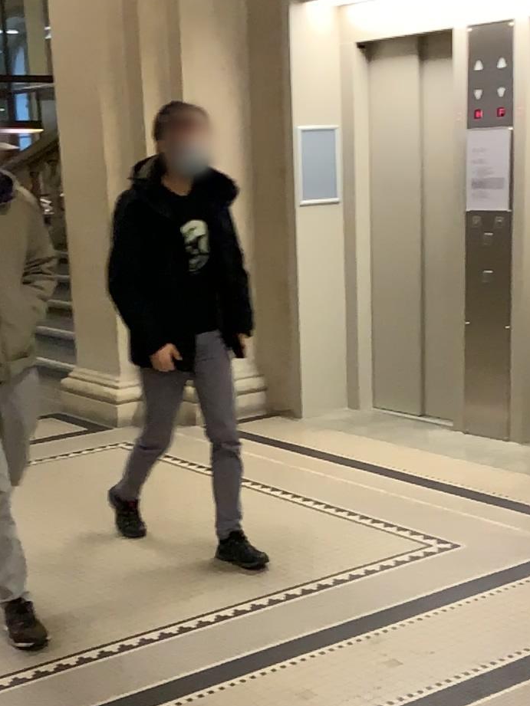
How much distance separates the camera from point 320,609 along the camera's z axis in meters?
4.30

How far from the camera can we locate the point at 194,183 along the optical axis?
15.6ft

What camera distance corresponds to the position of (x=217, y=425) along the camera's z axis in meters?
4.81

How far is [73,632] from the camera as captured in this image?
13.7 feet

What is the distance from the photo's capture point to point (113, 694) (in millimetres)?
3642

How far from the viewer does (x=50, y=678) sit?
3.78 metres

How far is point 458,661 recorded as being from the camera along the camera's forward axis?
12.5ft

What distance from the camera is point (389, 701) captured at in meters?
3.55
